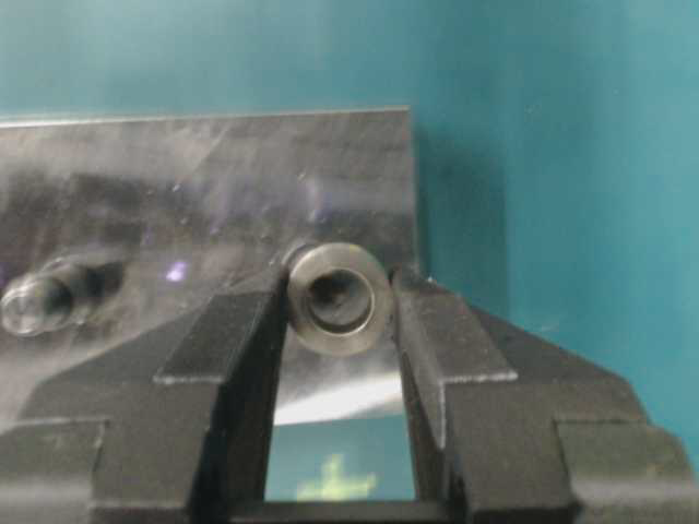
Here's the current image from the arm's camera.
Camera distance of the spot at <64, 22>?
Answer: 23.3 centimeters from the camera.
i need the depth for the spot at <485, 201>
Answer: 25.6 centimeters.
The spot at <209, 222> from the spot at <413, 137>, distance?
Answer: My estimate is 7.9 centimeters.
